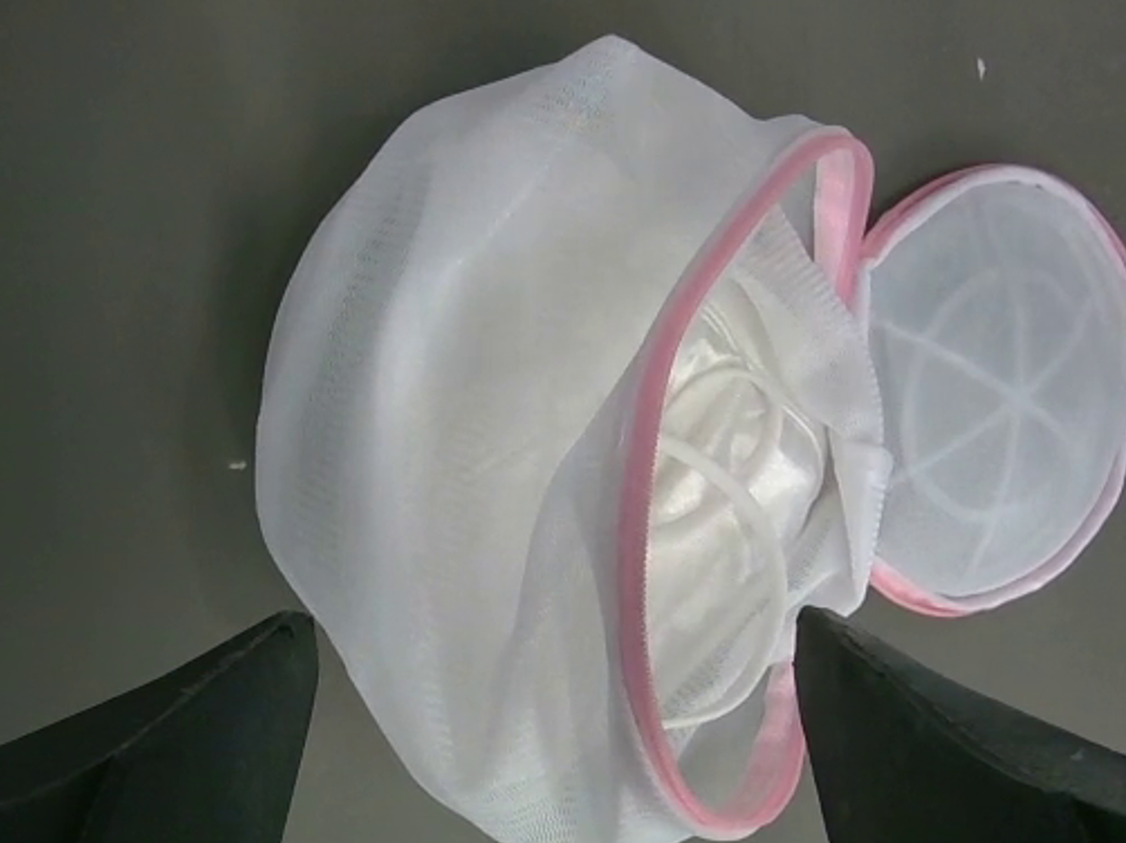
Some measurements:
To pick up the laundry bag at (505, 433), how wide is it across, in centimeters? Approximately 17.1 cm.
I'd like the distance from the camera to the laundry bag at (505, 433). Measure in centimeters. Around 19.3 cm.
